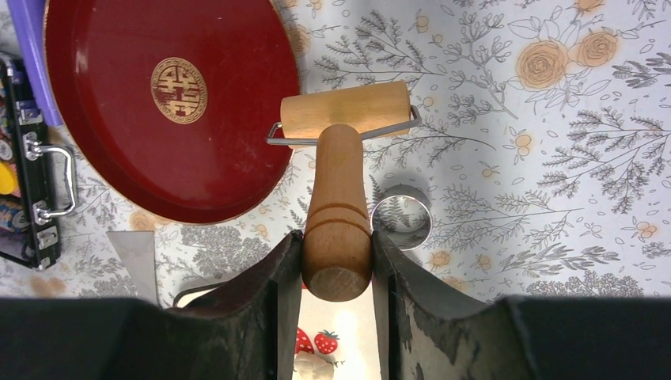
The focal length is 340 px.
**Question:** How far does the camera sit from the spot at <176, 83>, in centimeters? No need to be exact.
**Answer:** 37 cm

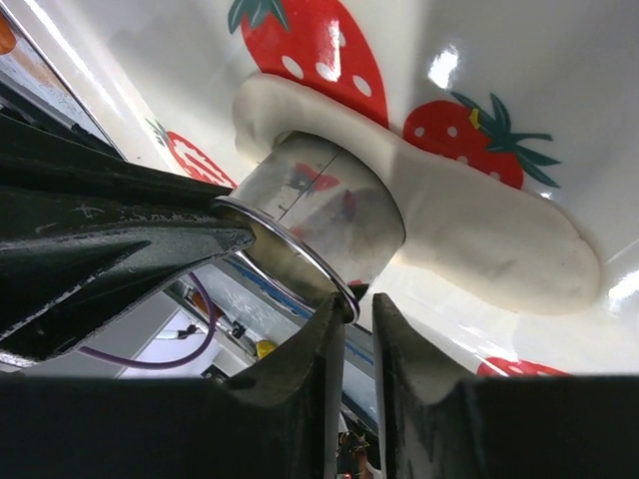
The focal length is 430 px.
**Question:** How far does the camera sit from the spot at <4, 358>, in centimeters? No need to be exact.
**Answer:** 14 cm

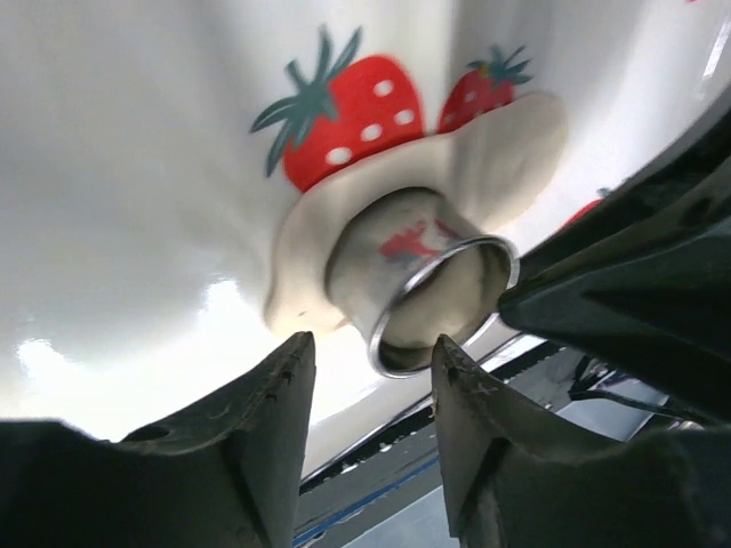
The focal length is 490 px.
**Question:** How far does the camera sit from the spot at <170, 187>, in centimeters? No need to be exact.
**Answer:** 12 cm

